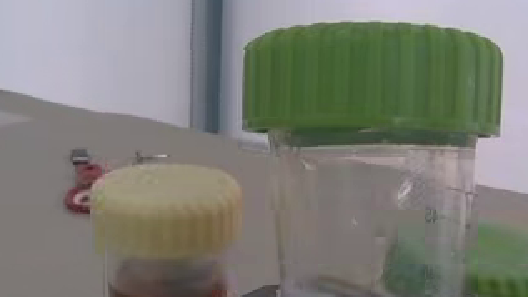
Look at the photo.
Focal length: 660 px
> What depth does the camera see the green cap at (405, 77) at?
7.0 cm
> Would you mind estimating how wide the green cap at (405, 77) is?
1.1 cm
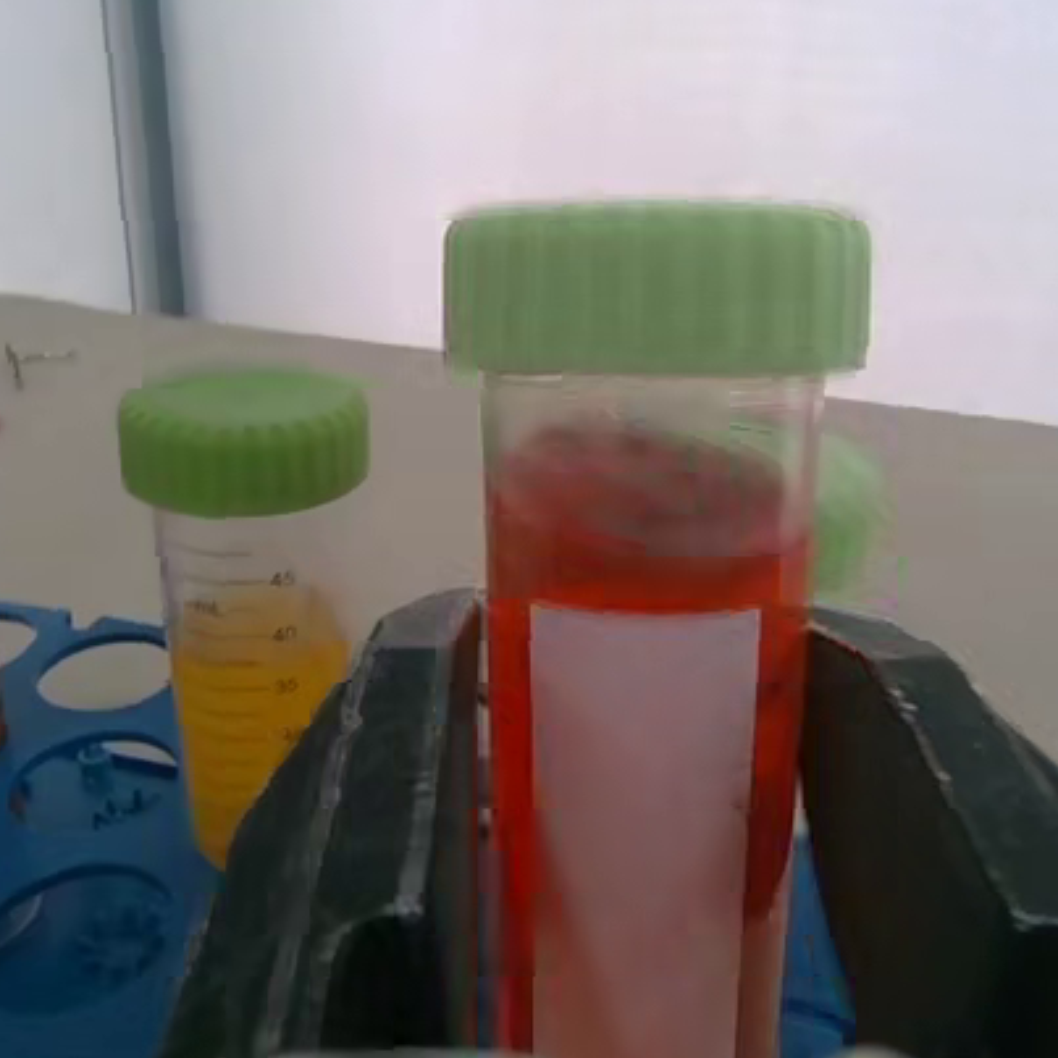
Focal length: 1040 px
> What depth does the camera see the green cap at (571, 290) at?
7.2 cm
